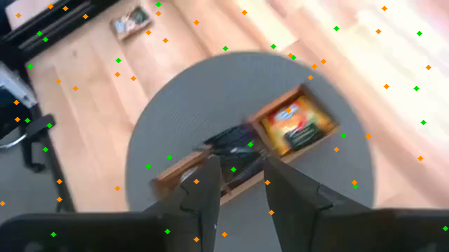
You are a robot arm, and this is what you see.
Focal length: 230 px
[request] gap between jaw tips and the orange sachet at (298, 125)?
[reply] 196 millimeters.
